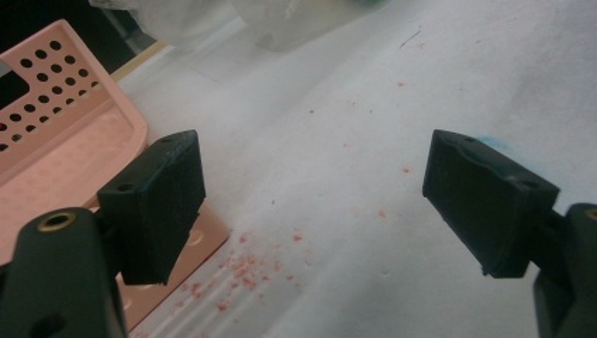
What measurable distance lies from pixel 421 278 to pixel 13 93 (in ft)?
6.30

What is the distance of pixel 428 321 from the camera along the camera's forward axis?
12.0cm

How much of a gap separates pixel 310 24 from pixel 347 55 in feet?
0.22

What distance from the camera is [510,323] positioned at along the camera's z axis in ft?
0.36

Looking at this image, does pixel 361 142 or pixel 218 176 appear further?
pixel 218 176

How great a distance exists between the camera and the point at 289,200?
17.8 cm

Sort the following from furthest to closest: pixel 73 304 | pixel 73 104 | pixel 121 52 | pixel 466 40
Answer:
1. pixel 121 52
2. pixel 73 104
3. pixel 466 40
4. pixel 73 304

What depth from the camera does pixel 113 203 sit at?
69 mm

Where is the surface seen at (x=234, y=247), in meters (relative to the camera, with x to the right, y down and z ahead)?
(-0.036, 0.043, 0.170)

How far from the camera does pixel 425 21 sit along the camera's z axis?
0.784ft

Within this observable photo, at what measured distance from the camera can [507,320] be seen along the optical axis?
0.11 metres

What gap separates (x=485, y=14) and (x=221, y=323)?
0.27 meters

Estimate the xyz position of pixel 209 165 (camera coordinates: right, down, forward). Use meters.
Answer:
(-0.065, -0.003, 0.220)

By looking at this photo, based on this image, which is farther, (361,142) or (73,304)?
(361,142)

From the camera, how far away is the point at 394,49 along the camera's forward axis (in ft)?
0.76

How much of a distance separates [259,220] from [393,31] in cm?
18.5

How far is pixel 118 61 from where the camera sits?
145.8cm
